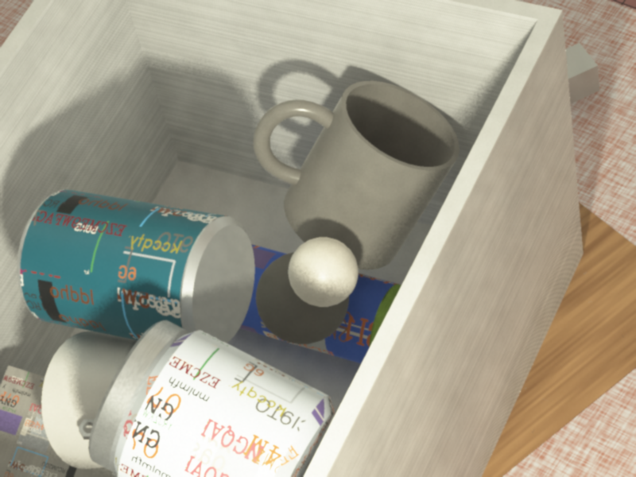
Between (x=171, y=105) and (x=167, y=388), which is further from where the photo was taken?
(x=171, y=105)

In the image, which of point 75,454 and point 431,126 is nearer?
point 75,454

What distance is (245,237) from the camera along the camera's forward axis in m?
1.053

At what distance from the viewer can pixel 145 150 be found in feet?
4.274

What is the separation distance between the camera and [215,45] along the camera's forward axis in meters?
1.228

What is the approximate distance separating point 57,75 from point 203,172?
188mm

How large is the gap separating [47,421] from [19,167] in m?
0.177

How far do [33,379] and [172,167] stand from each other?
0.245 metres

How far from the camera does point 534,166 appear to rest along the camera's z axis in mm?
1105

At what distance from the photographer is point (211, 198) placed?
52.16 inches

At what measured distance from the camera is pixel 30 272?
1.051 metres

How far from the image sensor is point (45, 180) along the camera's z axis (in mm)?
1195

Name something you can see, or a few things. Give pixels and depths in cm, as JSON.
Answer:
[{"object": "jar", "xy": [205, 412], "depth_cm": 93.2}, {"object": "can", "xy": [134, 266], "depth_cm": 102.2}]

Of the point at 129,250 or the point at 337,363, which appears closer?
the point at 129,250

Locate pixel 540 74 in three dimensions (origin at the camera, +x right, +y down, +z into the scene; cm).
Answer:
(12.2, -9.0, 107.4)

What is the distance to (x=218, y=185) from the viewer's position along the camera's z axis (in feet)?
4.367

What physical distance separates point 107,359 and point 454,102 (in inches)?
10.57

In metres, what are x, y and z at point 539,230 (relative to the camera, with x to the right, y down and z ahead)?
(0.129, -0.005, 1.146)
